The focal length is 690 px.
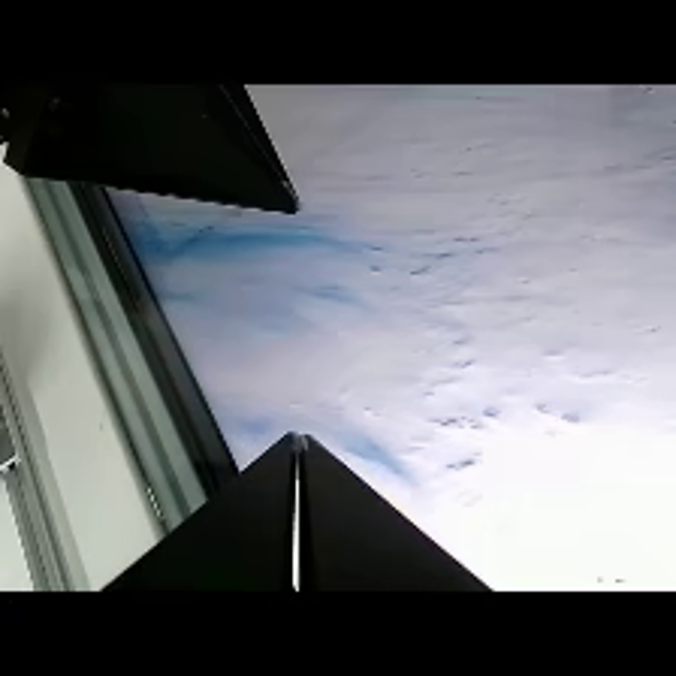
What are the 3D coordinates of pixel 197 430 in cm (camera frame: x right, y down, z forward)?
(-7.3, 4.2, 52.8)

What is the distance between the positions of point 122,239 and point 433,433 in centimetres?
35.1

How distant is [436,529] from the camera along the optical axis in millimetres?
430

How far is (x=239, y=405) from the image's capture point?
0.520 meters

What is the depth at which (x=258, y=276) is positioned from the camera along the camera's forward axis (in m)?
0.563

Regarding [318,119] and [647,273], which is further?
[318,119]

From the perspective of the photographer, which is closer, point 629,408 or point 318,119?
point 629,408

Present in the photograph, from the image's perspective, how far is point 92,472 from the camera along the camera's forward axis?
550 millimetres

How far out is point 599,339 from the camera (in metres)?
0.434

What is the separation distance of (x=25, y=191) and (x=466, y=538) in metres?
0.567

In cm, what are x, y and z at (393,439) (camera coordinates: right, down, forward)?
(6.7, 4.3, 46.3)

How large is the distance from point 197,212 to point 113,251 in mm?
89

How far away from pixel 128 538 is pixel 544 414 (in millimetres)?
308

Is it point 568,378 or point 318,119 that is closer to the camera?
point 568,378

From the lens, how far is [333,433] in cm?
47.9

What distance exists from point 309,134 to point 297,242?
11.1 cm

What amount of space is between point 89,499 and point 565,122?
0.457 meters

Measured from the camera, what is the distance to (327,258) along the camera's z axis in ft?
1.788

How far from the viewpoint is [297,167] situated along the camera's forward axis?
1.942 feet

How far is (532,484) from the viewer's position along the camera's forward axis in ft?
1.358

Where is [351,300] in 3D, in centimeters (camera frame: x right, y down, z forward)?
(4.3, -5.5, 51.1)
